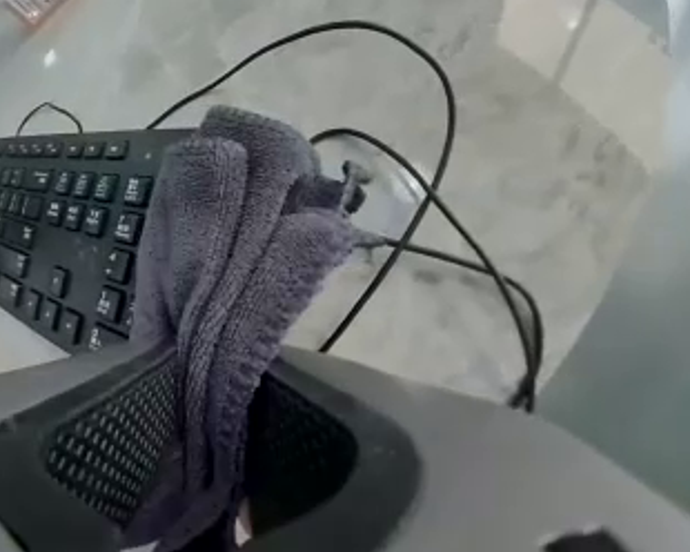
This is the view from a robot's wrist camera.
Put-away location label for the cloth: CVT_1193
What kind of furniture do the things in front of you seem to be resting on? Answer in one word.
Table

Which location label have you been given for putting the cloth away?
The cloth should go to the location labelled CVT_1193.

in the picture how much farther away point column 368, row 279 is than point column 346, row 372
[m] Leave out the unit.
0.046

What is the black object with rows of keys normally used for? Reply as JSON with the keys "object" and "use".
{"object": "keyboard", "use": "typing on a computer"}

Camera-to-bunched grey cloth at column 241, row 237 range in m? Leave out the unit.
0.094

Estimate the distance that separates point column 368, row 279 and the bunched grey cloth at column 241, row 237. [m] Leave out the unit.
0.062

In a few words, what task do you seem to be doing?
Wiping a keyboard with a cloth

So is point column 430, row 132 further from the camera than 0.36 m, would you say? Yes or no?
no

